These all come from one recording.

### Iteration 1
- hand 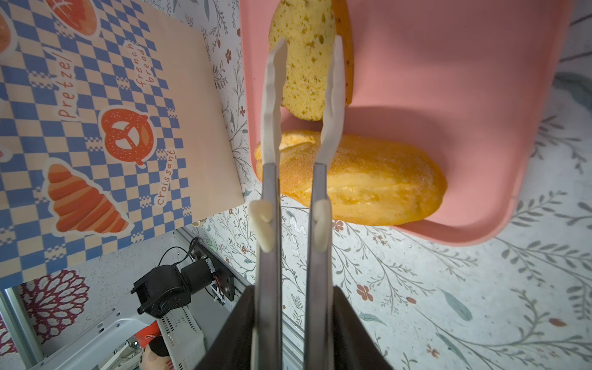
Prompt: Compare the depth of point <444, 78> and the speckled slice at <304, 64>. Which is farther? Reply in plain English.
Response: Given point <444, 78> and the speckled slice at <304, 64>, the farther one from the lens is the speckled slice at <304, 64>.

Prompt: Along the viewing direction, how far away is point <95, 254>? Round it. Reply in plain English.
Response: Along the camera's viewing axis, point <95, 254> is 19 cm out.

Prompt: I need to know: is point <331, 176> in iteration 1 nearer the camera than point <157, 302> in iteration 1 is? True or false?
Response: True


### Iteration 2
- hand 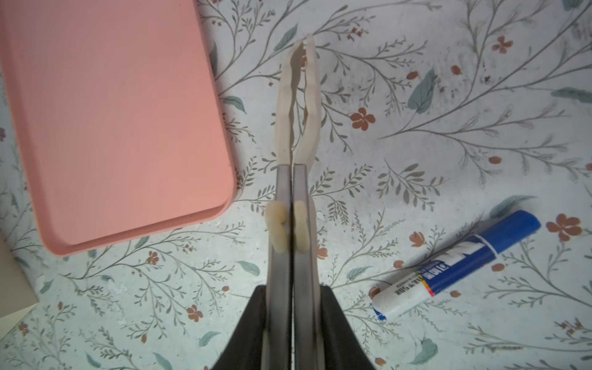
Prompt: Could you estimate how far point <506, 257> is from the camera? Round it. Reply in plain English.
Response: From where the picture was taken, point <506, 257> is about 16 cm away.

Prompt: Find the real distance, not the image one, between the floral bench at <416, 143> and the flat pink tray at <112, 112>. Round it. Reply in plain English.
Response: The Euclidean distance from the floral bench at <416, 143> to the flat pink tray at <112, 112> measures 31 cm.

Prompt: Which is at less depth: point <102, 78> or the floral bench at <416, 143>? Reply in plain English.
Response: Between point <102, 78> and the floral bench at <416, 143>, the lens is nearest to the floral bench at <416, 143>.


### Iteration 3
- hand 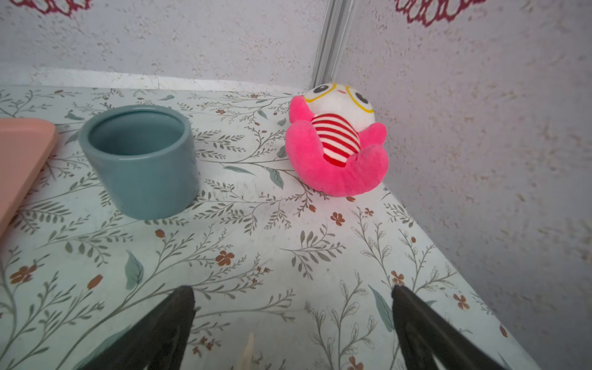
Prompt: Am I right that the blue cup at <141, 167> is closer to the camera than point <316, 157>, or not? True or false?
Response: True

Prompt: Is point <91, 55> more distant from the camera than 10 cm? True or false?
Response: True

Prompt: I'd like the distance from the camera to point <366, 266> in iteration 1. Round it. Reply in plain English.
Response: The distance between the lens and point <366, 266> in iteration 1 is 22 cm.

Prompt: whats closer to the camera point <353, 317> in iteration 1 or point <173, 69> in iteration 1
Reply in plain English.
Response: Comparing point <353, 317> in iteration 1 with point <173, 69> in iteration 1, the nearer to the camera is point <353, 317> in iteration 1.

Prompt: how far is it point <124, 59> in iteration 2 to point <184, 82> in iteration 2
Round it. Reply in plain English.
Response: In the real scene, point <124, 59> in iteration 2 and point <184, 82> in iteration 2 are separated by 8 cm, point to point.

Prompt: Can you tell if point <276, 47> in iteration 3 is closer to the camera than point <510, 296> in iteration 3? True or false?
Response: False

